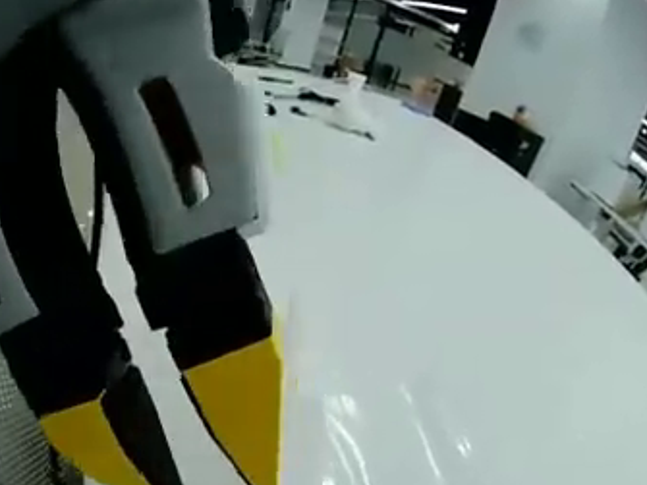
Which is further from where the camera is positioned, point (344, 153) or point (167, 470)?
point (344, 153)

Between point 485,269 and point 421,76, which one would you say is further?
point 421,76

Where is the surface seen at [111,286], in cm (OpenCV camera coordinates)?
(-15.3, 2.7, 26.6)

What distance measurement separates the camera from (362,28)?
197.12 inches

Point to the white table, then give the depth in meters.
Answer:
(516, 317), 0.420 meters

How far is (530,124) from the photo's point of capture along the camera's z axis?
2.327 m

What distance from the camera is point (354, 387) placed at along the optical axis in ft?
0.850

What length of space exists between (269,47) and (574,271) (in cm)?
529.5

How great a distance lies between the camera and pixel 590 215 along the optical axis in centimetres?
216.6

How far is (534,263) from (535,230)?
20.5cm

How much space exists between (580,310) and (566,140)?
2158 mm

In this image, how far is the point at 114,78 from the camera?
68 millimetres

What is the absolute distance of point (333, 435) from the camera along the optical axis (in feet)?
0.724

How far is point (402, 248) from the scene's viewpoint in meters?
0.454

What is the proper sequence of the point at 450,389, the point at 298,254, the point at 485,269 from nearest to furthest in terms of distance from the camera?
the point at 450,389
the point at 298,254
the point at 485,269

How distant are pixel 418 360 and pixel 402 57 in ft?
18.020

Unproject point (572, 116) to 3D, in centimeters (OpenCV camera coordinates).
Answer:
(154.8, -87.8, 213.0)

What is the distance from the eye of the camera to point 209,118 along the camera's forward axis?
74mm
